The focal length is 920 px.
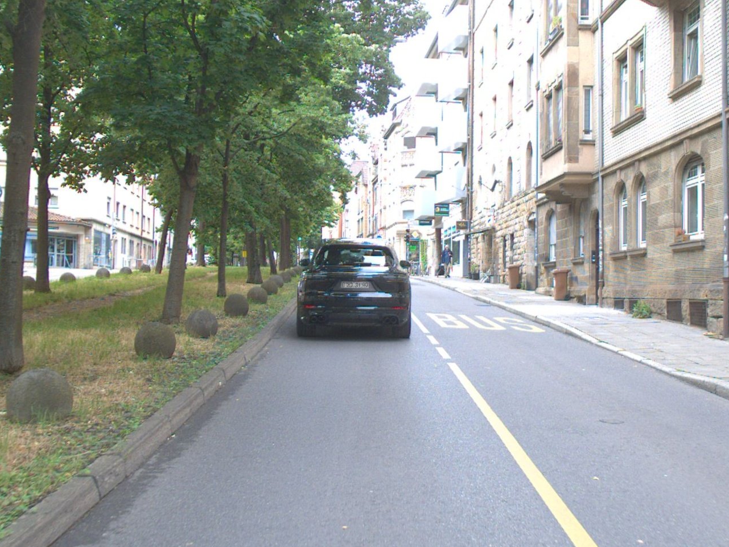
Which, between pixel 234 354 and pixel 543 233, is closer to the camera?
pixel 234 354

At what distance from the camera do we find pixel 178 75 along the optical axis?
56.2 feet

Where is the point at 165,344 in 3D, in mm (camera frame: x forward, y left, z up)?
(11008, 2340, -798)

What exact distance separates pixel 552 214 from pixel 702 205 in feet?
43.5

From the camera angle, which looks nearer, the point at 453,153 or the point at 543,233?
the point at 543,233

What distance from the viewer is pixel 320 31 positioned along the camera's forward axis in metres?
17.0

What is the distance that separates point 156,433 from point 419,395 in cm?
333

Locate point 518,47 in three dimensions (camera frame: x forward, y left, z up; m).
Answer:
(38.57, -6.56, 9.16)

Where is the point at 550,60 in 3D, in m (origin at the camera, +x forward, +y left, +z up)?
(28.06, -5.74, 6.28)

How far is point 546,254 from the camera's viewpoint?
32028 mm

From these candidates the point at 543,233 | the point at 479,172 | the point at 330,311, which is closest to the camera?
the point at 330,311

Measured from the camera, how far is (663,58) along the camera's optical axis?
2008 centimetres

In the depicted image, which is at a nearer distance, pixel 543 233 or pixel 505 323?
pixel 505 323

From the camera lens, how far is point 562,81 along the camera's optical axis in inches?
1040

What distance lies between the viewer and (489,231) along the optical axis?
147 feet

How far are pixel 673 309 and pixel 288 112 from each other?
1094 cm

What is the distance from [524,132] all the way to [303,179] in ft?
32.9

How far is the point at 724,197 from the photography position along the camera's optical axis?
1685 centimetres

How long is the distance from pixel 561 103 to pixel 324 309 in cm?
1473

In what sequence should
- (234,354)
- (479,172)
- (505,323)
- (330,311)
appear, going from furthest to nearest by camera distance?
(479,172) > (505,323) > (330,311) > (234,354)

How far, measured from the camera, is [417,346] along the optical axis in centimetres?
1477

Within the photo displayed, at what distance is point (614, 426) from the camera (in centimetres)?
820

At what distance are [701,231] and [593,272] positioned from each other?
769cm
